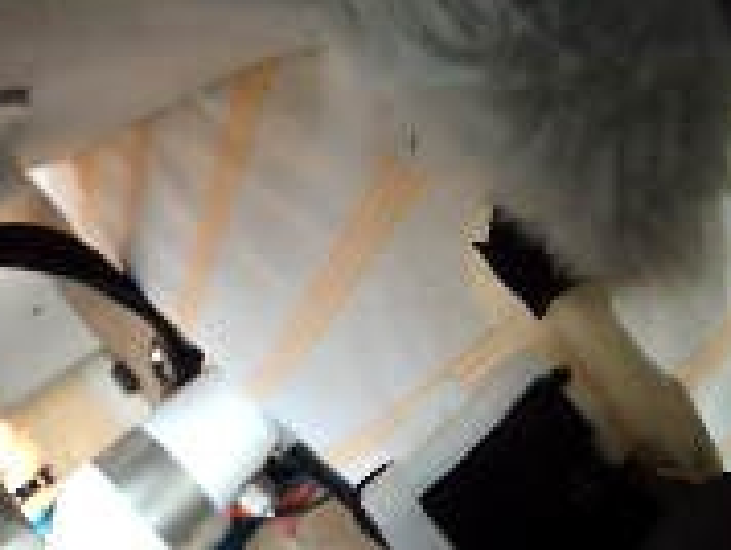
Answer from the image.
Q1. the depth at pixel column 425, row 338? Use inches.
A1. About 4.8 in.

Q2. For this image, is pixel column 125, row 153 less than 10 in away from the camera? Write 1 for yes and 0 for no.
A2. 1

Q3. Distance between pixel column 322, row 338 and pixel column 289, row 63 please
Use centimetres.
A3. About 11.3 cm.

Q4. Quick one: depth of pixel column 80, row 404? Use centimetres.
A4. About 191.7 cm.

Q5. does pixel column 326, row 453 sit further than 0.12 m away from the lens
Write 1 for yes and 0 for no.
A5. 1

